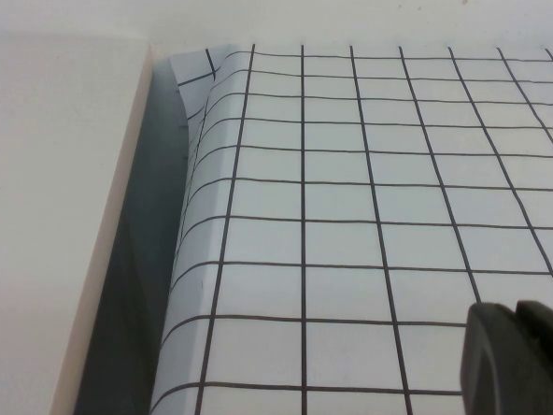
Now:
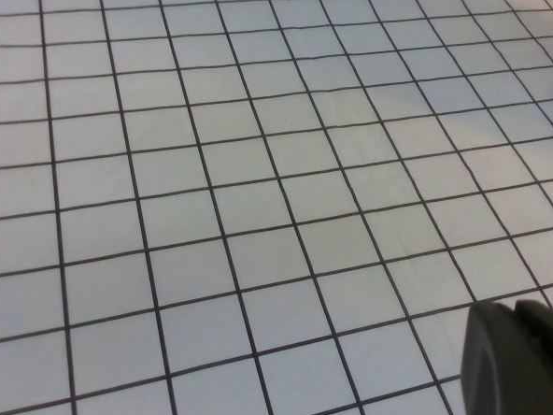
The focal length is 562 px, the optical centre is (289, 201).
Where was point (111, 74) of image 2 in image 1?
[357, 99]
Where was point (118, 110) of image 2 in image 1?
[361, 123]
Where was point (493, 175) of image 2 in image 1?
out of view
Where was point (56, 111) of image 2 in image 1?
[310, 118]
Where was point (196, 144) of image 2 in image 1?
[431, 153]
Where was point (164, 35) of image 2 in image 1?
[405, 78]
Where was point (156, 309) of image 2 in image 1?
[389, 267]
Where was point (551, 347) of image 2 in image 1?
on the gripper
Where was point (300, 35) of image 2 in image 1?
[535, 87]
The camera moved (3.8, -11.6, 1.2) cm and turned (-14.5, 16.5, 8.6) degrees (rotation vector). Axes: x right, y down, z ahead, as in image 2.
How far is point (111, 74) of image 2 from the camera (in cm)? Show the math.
Same point in image 1: (357, 99)
Lens distortion: small
With the camera's turn undone = (357, 99) rotated by (14.5, -16.5, -8.6) degrees = (163, -58)
Disparity in y = -58 − 74 = -132 px
Pixels from centre = -58 − 201 = -259 px
Depth = (focal length × move down − pixels from centre × move ahead) / disparity = (562 × (-11.6) − (-259) × 1.2) / (-132) = (-6519.2 − (-310.8)) / (-132) = -6208.4 / (-132) = 47.0 cm
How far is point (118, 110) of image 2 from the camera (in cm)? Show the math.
Same point in image 1: (361, 123)
Lens distortion: small
With the camera's turn undone = (361, 123) rotated by (14.5, -16.5, -8.6) degrees = (172, -31)
Disparity in y = -31 − 110 = -141 px
Pixels from centre = -31 − 201 = -232 px
Depth = (focal length × move down − pixels from centre × move ahead) / disparity = (562 × (-11.6) − (-232) × 1.2) / (-141) = (-6519.2 − (-278.4)) / (-141) = -6240.8 / (-141) = 44.3 cm
